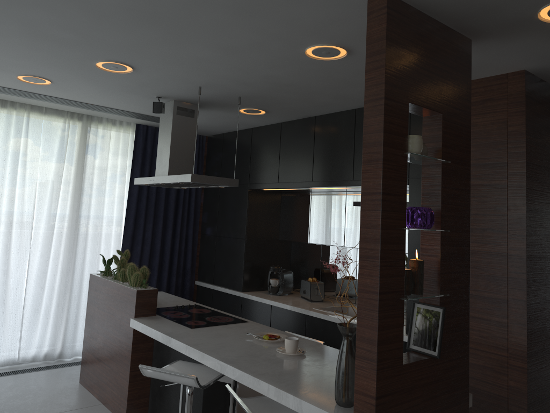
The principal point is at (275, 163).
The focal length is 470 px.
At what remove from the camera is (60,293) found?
4893mm

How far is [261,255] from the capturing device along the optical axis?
5264mm

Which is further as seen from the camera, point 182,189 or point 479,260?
point 182,189

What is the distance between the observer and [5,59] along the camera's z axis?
10.8 ft

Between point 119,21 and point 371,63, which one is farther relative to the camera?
point 119,21

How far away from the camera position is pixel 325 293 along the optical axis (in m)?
5.06

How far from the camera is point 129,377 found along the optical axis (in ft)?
11.5

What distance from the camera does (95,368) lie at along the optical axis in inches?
158

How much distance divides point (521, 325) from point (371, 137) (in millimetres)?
1649

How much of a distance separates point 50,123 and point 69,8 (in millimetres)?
2847

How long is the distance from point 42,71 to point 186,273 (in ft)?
10.1

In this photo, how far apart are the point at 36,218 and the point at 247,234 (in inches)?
84.6

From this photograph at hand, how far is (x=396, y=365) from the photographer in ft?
6.40

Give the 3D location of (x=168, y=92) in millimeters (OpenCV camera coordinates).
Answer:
(-888, -598, 3952)

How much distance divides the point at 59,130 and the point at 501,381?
14.8 feet

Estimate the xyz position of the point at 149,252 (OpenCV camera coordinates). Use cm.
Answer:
(-145, 101, 544)

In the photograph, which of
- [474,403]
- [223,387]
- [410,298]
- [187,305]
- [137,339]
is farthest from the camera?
[187,305]

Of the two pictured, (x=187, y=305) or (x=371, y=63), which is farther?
(x=187, y=305)

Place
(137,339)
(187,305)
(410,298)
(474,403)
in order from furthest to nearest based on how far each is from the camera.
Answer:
(187,305), (137,339), (474,403), (410,298)

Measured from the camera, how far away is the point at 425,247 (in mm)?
2270

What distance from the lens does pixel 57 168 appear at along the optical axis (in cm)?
491

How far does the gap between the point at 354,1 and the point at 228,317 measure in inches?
103

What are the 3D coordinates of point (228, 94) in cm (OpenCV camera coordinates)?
(-39, -57, 393)
